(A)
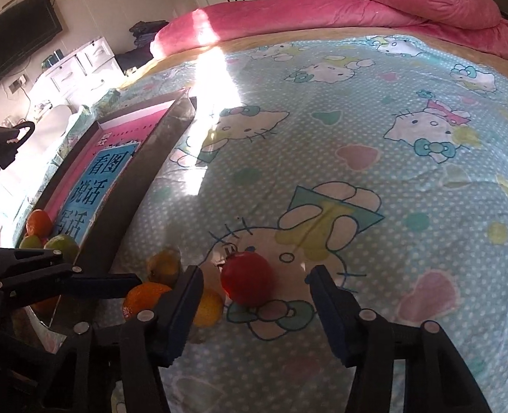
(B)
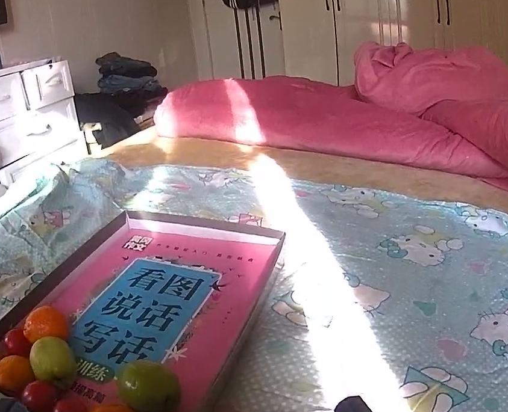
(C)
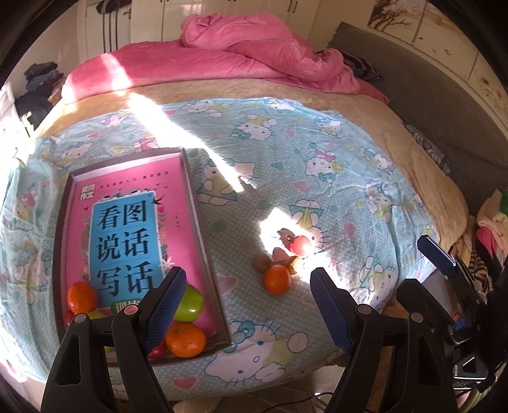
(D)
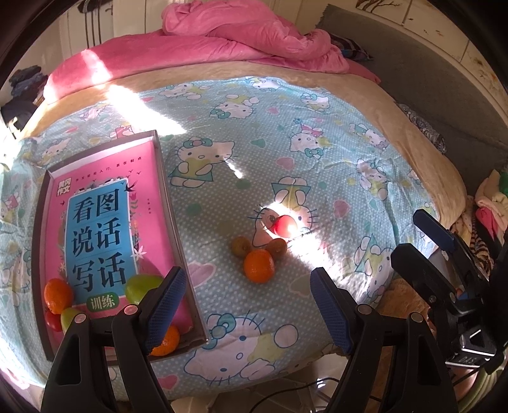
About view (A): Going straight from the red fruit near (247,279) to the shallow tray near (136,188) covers 153 mm.
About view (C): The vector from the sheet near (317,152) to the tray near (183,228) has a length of 340 mm.
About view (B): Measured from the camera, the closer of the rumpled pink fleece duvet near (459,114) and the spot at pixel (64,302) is the spot at pixel (64,302).
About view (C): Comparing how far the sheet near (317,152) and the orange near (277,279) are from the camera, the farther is the sheet.
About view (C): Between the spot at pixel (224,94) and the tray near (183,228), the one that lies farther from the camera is the spot at pixel (224,94).
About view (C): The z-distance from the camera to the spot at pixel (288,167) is 376 mm.
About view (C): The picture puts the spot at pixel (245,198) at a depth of 314 mm.
